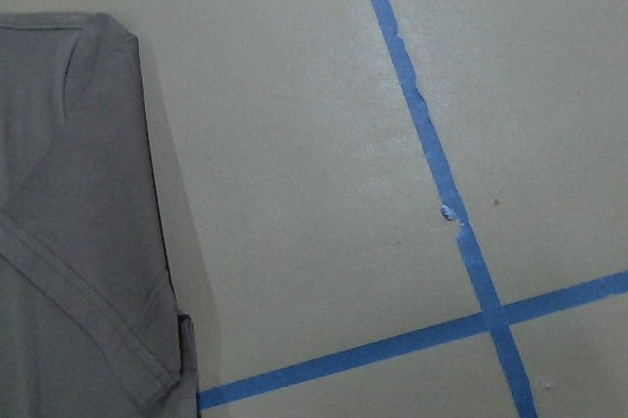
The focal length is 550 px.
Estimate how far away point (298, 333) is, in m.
0.299
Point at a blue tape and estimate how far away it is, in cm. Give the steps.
Position in the image: (469, 325)
Edge pixels: (199, 400), (484, 322)
Size in the image = sqrt((484 - 199)**2 + (400 - 322)**2) = 295 px
Physical size ~ 15.7 cm
Distance from the camera = focal length * physical size / size in the image = 550 * 15.7 / 295 = 29.3 cm
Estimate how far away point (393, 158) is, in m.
0.312
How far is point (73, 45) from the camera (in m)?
0.380
